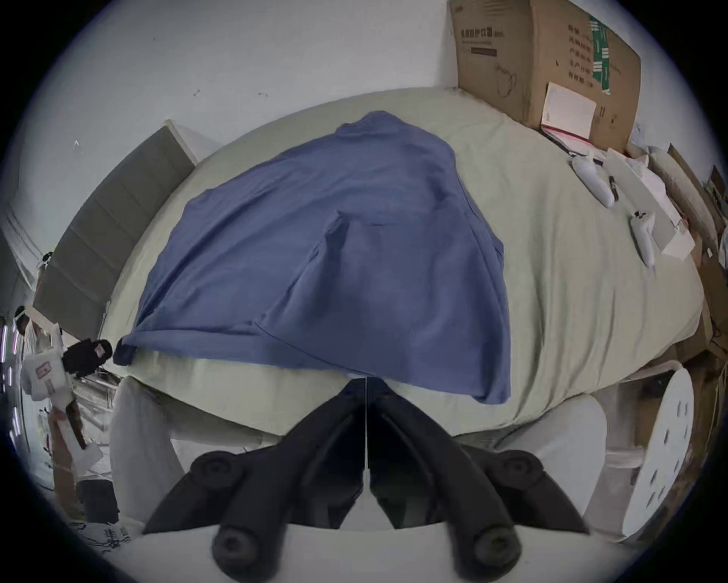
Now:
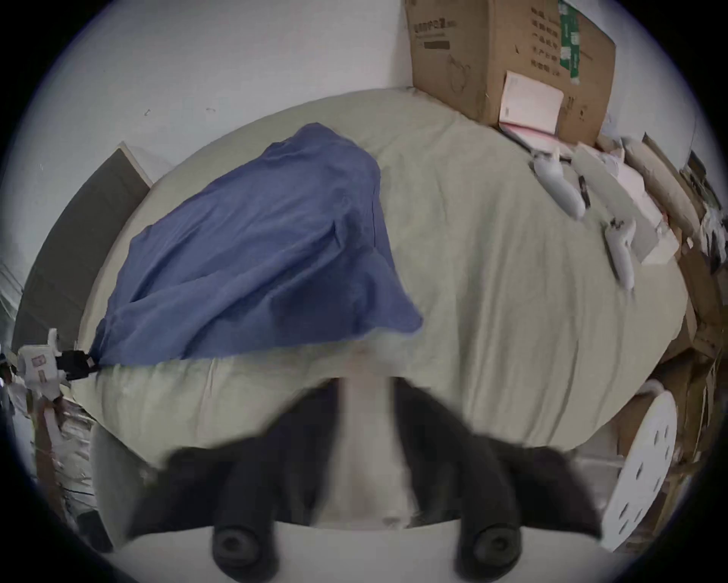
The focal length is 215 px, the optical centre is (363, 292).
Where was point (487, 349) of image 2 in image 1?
[552, 285]
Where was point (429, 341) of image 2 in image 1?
[512, 274]
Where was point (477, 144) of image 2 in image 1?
[525, 142]
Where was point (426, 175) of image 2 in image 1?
[490, 161]
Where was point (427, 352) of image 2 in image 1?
[512, 282]
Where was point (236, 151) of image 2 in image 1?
[298, 130]
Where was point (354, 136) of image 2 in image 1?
[421, 125]
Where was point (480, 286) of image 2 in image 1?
[542, 242]
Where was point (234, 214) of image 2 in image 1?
[319, 176]
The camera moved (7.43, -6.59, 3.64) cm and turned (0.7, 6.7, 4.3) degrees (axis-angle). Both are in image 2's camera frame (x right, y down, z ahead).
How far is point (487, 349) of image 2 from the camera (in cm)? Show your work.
Match in image 1: (552, 285)
Lens distortion: too large to triangulate
Depth by eye ≈ 15.6 cm
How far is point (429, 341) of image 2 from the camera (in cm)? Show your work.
Match in image 1: (512, 274)
Lens distortion: too large to triangulate
Depth by eye ≈ 16.7 cm
